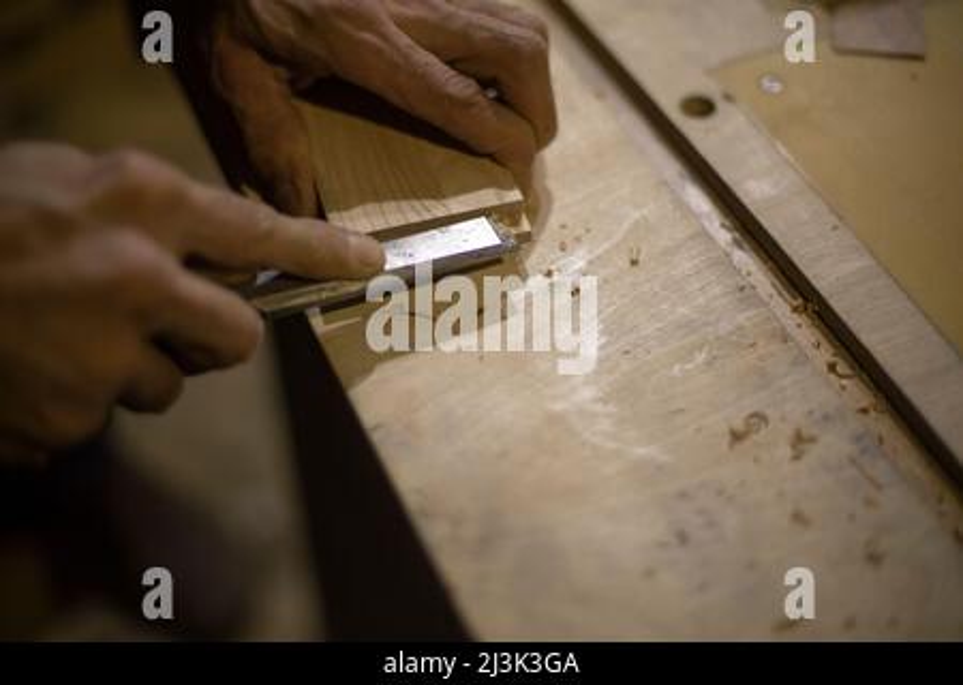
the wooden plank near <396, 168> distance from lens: 36.5 cm
